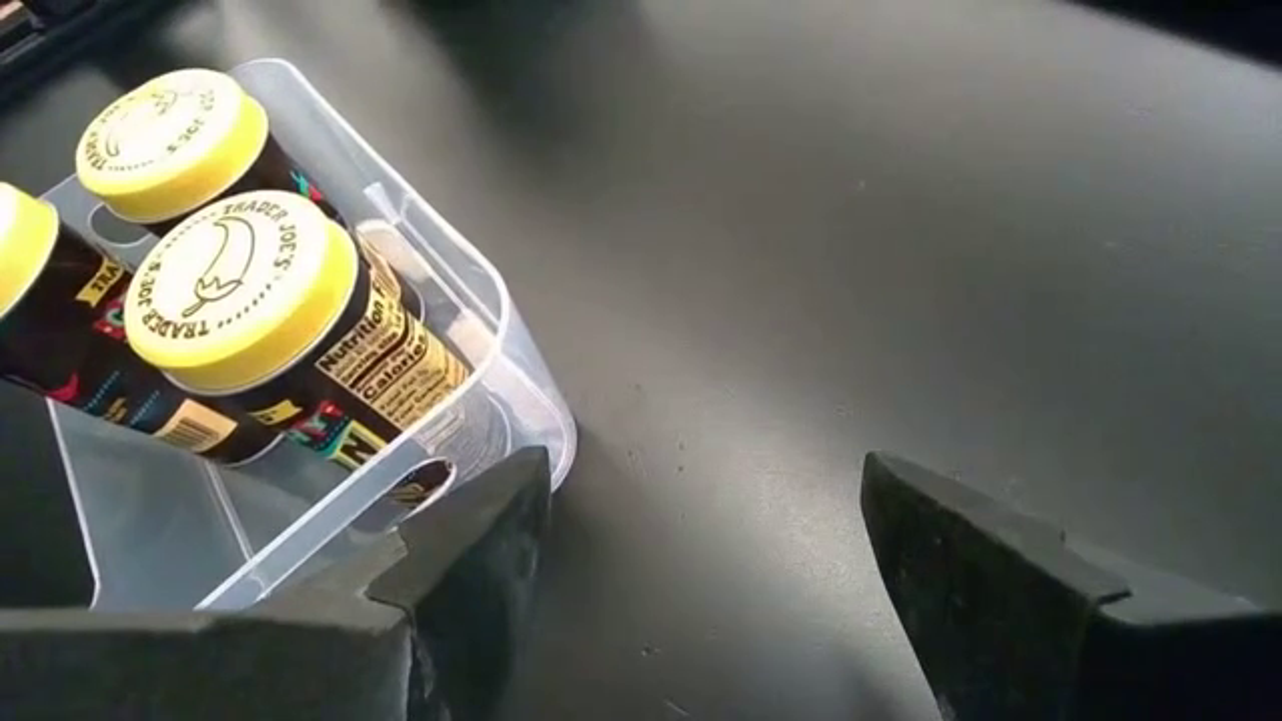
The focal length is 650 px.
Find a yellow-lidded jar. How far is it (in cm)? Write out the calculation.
Position in the image: (273, 323)
Endpoints: (216, 395), (366, 263)
Span in pixels = √((366 - 216)² + (395 - 263)²) = 200 px
True span ≈ 4.4 cm
Depth = focal length × true span / span in pixels = 650 × 4.4 / 200 = 14.3 cm
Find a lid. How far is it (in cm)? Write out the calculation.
Position in the image: (171, 143)
Endpoints: (97, 194), (247, 94)
Span in pixels = √((247 - 97)² + (194 - 94)²) = 180 px
True span ≈ 4.7 cm
Depth = focal length × true span / span in pixels = 650 × 4.7 / 180 = 17.0 cm
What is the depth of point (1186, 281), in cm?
21.2
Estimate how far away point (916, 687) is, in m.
0.174
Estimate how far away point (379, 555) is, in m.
0.068
